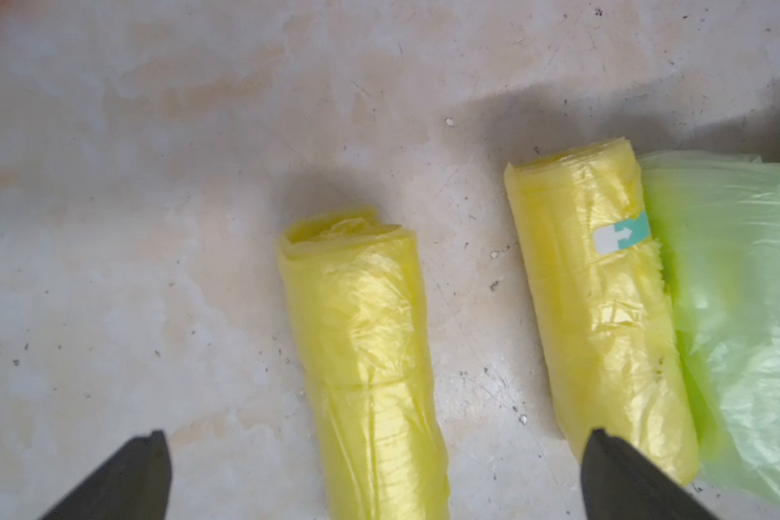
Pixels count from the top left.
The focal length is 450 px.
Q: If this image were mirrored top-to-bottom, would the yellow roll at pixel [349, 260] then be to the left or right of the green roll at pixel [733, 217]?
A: Left.
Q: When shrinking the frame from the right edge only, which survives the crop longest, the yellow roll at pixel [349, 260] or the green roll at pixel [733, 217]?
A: The yellow roll.
